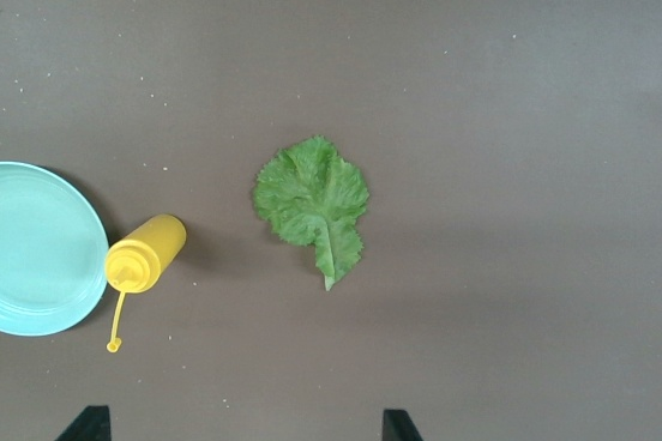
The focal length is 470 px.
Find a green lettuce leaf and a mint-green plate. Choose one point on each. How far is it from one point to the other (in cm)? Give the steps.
Green lettuce leaf: pixel (311, 194), depth ≈ 51.1 cm
Mint-green plate: pixel (16, 240), depth ≈ 52.2 cm
Difference across the image ≈ 33.7 cm
Depth difference = 52.2 − 51.1 = 1.1 cm
Distance = √(difference across the image² + depth difference²) = √(33.7² + 1.1²) = 33.7 cm
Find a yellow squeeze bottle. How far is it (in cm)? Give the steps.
Pixel: (138, 260)
Edges: (105, 261), (148, 288)
Span in the image = √((148 − 105)² + (288 − 261)²) = 51 px
Actual span ≈ 4.1 cm
Distance from the camera = focal length × actual span ÷ span in the image = 470 × 4.1 ÷ 51 = 37.8 cm
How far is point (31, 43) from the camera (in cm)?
47.4
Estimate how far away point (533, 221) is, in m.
0.531
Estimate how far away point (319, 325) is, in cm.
56.1
